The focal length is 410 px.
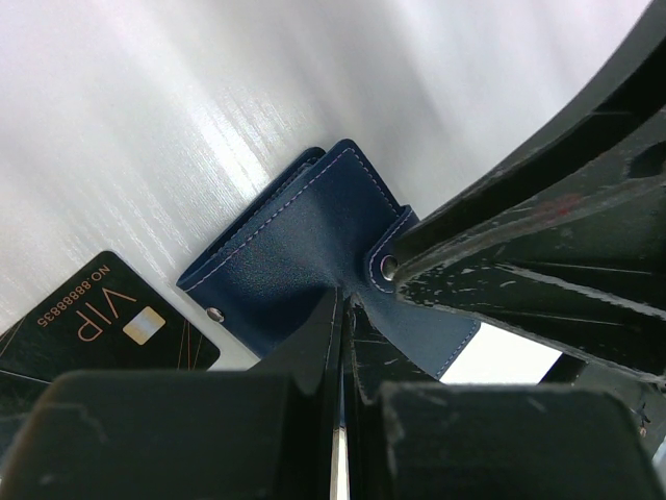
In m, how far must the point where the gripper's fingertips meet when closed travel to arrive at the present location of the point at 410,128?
0.084

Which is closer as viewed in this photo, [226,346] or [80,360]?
[80,360]

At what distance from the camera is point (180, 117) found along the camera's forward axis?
0.442 ft

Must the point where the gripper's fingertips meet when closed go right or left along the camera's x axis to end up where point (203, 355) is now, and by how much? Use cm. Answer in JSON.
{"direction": "left", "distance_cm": 4.9}

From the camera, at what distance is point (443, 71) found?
7.23 inches

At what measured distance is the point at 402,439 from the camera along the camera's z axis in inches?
1.21

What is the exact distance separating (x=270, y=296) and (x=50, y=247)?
68mm

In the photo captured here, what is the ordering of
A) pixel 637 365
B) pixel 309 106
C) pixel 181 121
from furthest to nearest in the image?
pixel 309 106 > pixel 181 121 > pixel 637 365

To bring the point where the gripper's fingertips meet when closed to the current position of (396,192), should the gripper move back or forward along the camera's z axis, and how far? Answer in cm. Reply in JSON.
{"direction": "forward", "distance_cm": 2.8}

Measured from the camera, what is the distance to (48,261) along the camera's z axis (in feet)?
0.397

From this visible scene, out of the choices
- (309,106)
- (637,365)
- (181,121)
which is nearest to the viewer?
(637,365)

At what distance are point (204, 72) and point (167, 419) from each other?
5.21 inches

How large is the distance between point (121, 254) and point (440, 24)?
0.534 feet

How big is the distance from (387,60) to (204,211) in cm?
9.9

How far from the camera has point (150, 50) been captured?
129 millimetres

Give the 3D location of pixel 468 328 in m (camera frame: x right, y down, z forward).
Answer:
(0.059, 0.035, 0.183)

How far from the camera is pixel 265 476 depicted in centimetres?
3.1

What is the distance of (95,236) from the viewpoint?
0.414 feet

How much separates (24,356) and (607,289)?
16.6 centimetres

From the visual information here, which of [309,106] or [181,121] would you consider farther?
[309,106]

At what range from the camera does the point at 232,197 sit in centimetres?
14.5

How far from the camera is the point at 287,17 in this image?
0.487ft

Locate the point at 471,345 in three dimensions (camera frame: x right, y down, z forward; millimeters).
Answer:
(69, 49, 208)

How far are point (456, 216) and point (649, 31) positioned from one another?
0.223 feet

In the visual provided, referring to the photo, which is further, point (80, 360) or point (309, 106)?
point (309, 106)

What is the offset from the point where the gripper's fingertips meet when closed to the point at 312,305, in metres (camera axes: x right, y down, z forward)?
(-0.010, 0.001, 0.000)

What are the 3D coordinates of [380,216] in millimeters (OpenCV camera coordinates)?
(16, -13, 158)
